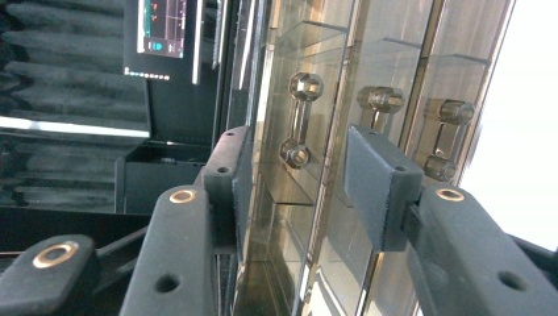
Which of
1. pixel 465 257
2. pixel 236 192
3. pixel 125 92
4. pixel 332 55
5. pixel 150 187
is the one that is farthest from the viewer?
pixel 125 92

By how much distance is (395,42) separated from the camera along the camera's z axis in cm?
10.0

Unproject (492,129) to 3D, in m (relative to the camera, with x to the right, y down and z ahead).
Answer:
(0.095, -0.013, 0.126)

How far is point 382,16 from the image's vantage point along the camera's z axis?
3.85 inches

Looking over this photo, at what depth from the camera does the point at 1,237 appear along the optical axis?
100.7 centimetres

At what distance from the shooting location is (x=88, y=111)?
5.690 ft

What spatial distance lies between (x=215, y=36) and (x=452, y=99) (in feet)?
5.218

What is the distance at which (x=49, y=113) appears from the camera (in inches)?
67.37

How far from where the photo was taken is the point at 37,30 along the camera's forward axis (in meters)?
1.648

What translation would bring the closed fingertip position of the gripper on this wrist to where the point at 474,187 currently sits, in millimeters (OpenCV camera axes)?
(80, 12, 20)

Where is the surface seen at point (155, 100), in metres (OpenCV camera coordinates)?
(-0.674, -0.314, 1.555)

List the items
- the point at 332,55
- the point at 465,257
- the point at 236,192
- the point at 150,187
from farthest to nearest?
the point at 150,187 → the point at 332,55 → the point at 236,192 → the point at 465,257

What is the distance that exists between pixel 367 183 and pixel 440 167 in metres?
0.044

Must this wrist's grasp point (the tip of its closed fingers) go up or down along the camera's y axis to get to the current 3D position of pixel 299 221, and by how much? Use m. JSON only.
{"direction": "down", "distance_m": 0.023}

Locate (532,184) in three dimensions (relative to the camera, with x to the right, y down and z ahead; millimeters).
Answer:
(99, 10, 110)

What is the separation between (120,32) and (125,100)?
0.405 m

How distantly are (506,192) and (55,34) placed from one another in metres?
2.213

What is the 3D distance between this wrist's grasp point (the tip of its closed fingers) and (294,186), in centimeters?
1.0

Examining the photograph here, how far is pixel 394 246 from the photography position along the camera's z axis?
0.082 metres

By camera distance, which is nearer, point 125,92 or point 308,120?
point 308,120

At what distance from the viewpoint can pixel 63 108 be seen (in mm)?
1716

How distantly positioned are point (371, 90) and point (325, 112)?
0.019 m

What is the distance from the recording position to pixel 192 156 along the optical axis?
5.410ft

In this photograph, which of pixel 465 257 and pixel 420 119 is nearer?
pixel 465 257

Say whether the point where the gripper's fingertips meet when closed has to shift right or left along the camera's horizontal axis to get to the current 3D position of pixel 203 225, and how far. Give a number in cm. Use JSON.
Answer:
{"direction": "left", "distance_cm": 2.7}

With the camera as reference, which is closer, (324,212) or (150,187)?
(324,212)

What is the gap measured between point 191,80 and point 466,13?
1519 millimetres
